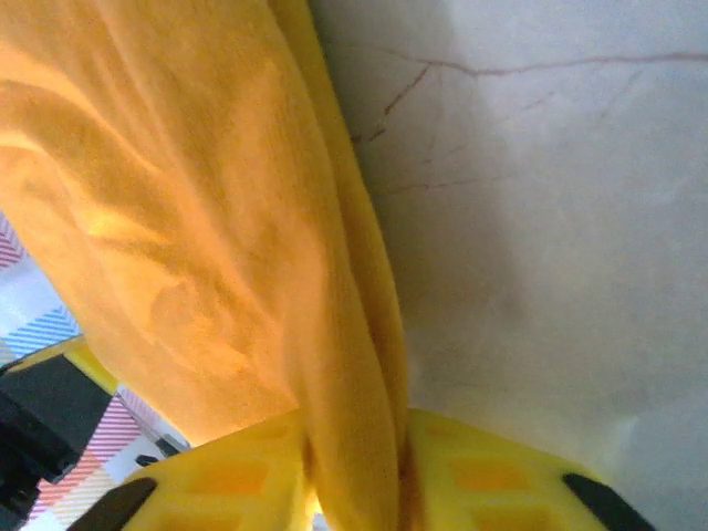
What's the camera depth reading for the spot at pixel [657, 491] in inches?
2.5 in
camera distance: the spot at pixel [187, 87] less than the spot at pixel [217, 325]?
yes
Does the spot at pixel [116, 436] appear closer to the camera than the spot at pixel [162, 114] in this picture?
no
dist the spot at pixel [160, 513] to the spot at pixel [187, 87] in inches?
2.4 in
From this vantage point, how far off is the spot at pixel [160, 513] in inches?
2.2 in
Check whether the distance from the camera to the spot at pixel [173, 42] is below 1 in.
no
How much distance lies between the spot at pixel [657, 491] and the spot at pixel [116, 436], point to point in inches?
33.0 in
